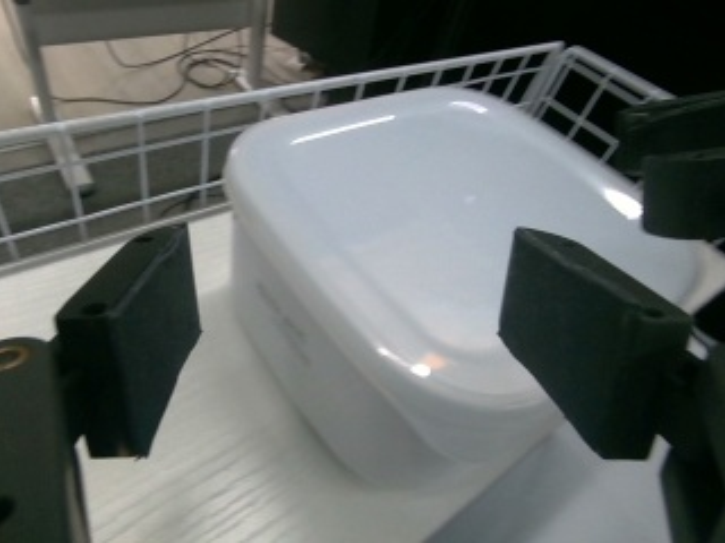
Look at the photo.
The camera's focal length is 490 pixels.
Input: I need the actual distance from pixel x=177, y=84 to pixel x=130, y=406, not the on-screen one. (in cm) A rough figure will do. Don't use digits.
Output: One hundred ninety-seven centimetres.
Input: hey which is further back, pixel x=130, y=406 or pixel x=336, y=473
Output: Pixel x=336, y=473.
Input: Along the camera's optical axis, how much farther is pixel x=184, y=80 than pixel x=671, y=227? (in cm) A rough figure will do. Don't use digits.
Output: One hundred sixty-eight centimetres.
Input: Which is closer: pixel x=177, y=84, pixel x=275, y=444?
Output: Pixel x=275, y=444.
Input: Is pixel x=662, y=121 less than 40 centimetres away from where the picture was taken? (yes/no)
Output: Yes.
